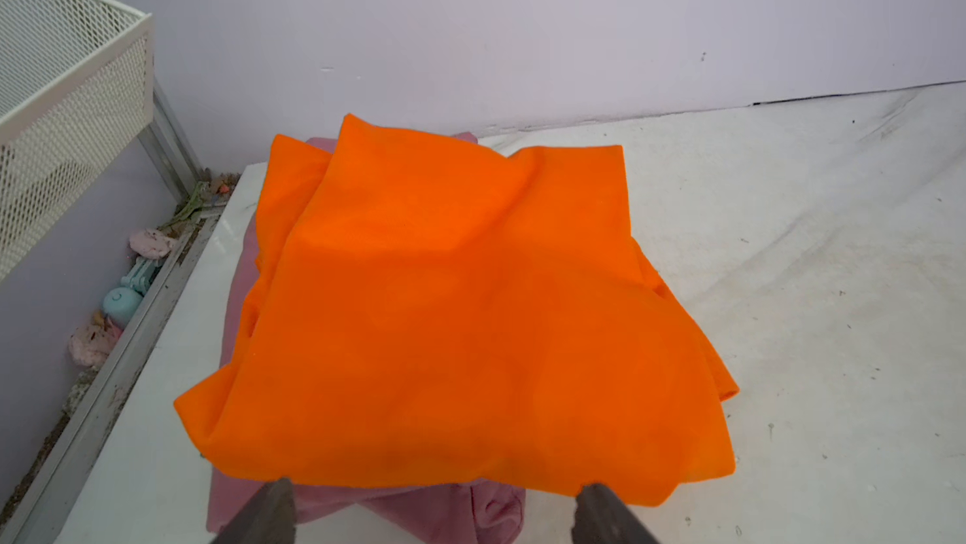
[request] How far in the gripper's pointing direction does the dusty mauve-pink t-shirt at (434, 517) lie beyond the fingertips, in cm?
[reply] 7.6
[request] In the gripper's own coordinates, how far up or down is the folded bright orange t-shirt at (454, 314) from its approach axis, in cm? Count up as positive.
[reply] -2.4
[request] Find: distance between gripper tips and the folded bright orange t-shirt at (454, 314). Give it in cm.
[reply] 10.9
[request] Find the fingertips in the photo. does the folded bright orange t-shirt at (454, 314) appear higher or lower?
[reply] higher
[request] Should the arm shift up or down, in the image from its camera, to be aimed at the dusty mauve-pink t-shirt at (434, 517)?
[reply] down
